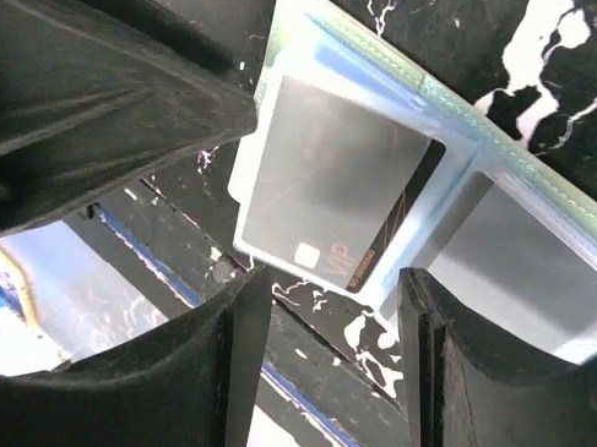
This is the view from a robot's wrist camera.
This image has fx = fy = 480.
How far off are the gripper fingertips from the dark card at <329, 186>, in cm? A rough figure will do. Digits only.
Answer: 4
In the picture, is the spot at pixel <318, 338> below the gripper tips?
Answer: yes
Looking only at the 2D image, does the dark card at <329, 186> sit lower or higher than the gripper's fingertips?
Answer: higher
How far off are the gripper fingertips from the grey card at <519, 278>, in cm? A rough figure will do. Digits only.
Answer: 6
